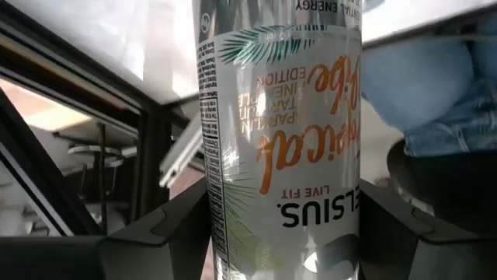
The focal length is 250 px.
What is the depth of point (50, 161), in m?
0.18
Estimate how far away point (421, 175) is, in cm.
74.3
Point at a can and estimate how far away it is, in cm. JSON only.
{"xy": [278, 46], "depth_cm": 6.5}
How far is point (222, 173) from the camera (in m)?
0.08
